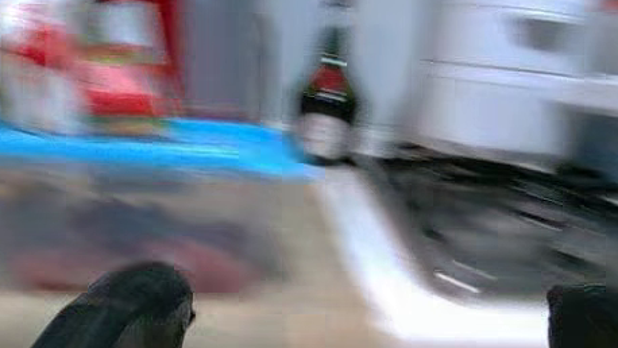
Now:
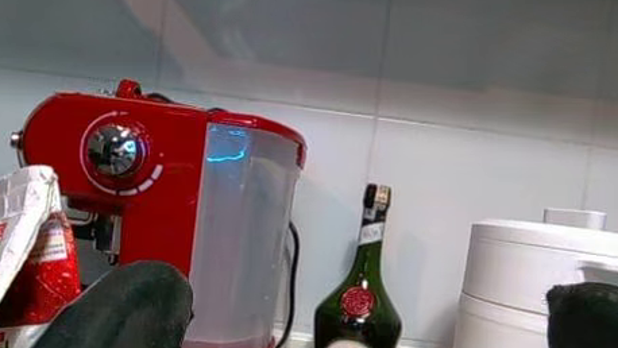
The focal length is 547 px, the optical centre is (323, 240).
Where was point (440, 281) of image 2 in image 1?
[401, 67]
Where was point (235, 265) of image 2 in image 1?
[220, 43]
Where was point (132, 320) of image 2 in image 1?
on the gripper
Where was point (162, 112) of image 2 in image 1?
out of view
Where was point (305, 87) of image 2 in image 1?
out of view
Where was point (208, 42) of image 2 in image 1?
out of view
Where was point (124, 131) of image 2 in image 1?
out of view
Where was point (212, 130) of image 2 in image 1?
out of view
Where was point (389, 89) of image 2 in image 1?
out of view
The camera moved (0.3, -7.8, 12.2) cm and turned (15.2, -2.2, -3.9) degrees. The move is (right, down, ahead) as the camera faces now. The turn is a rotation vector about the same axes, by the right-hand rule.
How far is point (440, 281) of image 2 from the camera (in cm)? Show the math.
Match in image 1: (401, 67)
Lens distortion: small
Without the rotation = (401, 67) rotated by (-15.2, 2.2, 3.9) degrees = (425, 223)
Parallax in y = 223 - 281 = -58 px
Pixels from centre = 223 - 240 = -17 px
Depth = (focal length * move down - pixels from centre * move ahead) / parallax = (547 * (-7.8) - (-17) * 12.2) / (-58) = (-4266.6 - (-207.4)) / (-58) = -4059.2 / (-58) = 70.0 cm
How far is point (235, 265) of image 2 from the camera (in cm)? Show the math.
Match in image 1: (220, 43)
Lens distortion: small
Without the rotation = (220, 43) rotated by (-15.2, 2.2, 3.9) degrees = (255, 191)
Parallax in y = 191 - 265 = -74 px
Pixels from centre = 191 - 240 = -49 px
Depth = (focal length * move down - pixels from centre * move ahead) / parallax = (547 * (-7.8) - (-49) * 12.2) / (-74) = (-4266.6 - (-597.8)) / (-74) = -3668.8 / (-74) = 49.6 cm
